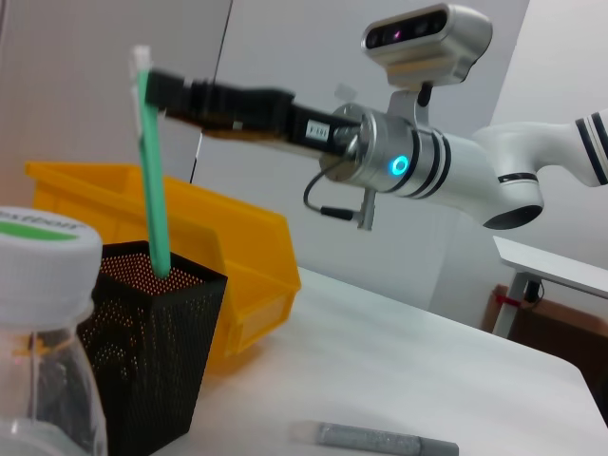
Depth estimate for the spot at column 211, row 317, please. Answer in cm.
About 35.9 centimetres.

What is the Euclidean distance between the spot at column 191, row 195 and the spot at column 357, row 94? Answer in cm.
About 36.4 centimetres.

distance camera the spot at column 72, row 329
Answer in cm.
About 13.7 centimetres.

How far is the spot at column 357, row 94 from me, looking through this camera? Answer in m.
About 0.838 metres.

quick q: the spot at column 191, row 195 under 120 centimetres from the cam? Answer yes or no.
Yes.

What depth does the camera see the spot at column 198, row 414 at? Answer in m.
About 0.408 metres.

